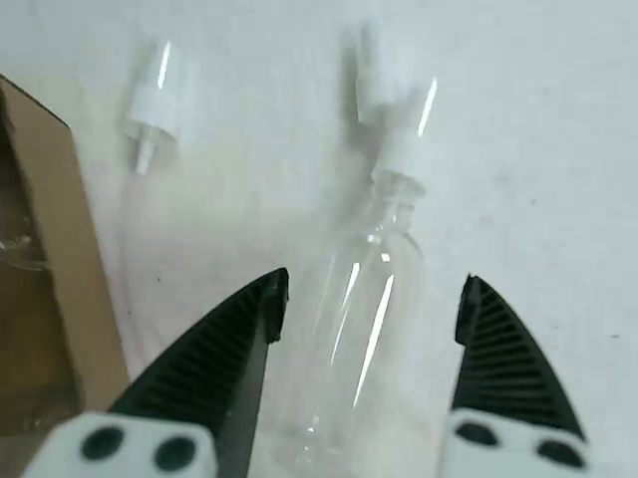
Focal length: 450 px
### what depth is point (314,58) at
a) 213 mm
b) 428 mm
c) 861 mm
d) 106 mm
a)

### is the camera less than 300 mm away from point (184,237)
a) No
b) Yes
b)

### What's the spatial distance between point (396,159) and point (314,58)?
a) 34 mm
b) 119 mm
c) 64 mm
d) 18 mm
c)

### How distant is point (260,422) from point (292,216)?
a) 42 mm
b) 20 mm
c) 90 mm
c)

### Tell me how far into the scene point (396,159) sits, measured from the camera.
a) 141 mm
b) 200 mm
c) 99 mm
d) 70 mm
b)

### Point (292,216) — depth?
a) 95 mm
b) 203 mm
c) 436 mm
d) 937 mm
b)

